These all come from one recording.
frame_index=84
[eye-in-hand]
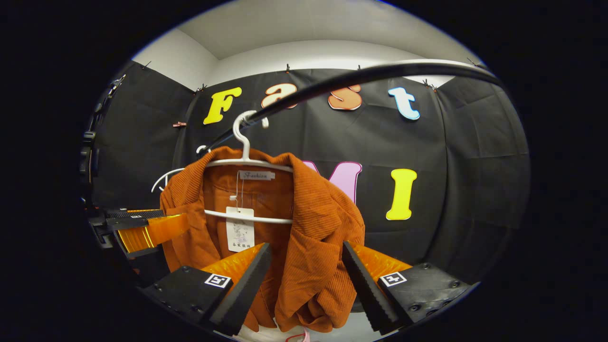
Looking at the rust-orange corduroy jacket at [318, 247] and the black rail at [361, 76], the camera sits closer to the black rail.
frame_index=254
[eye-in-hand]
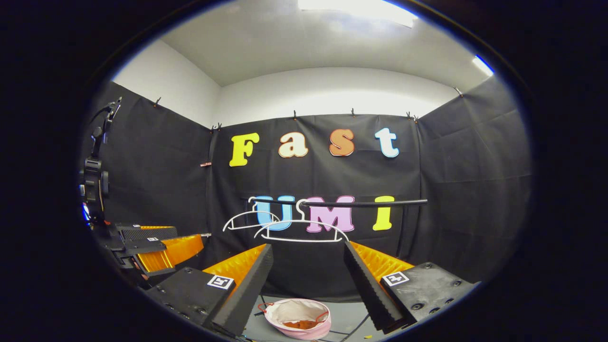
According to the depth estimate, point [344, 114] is 1179 millimeters from the camera.
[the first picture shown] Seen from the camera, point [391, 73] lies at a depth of 82 millimeters.
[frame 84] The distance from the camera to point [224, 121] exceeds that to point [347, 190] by 132 millimeters.
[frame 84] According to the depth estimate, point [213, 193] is 222 millimeters from the camera.
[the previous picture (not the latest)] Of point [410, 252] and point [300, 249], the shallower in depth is point [300, 249].
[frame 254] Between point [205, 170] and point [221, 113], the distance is 1046 millimeters.
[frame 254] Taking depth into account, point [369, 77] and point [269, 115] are 1508 millimeters apart.
